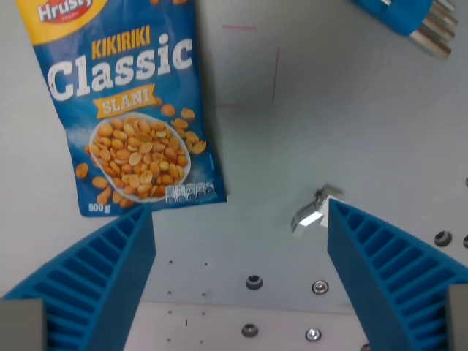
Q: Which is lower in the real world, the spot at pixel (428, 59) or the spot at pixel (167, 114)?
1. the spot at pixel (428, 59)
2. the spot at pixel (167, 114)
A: 1
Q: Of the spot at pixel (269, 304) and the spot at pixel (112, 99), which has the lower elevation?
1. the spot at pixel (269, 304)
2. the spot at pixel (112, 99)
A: 1
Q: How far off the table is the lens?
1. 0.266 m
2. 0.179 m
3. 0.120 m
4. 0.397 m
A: 4
